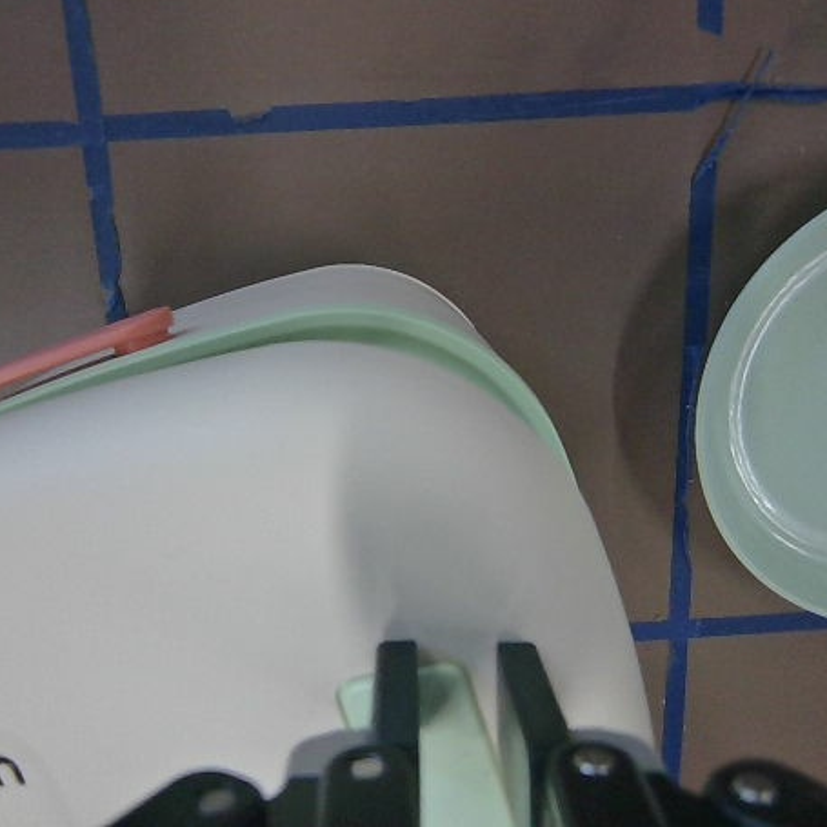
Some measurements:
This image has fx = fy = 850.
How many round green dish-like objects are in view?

One

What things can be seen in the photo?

A white object with green trim, a green plate or lid, a red handle-like piece, blue tape, gripper jaws

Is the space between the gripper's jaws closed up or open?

Open

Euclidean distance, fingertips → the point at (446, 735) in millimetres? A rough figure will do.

37 millimetres, roughly.

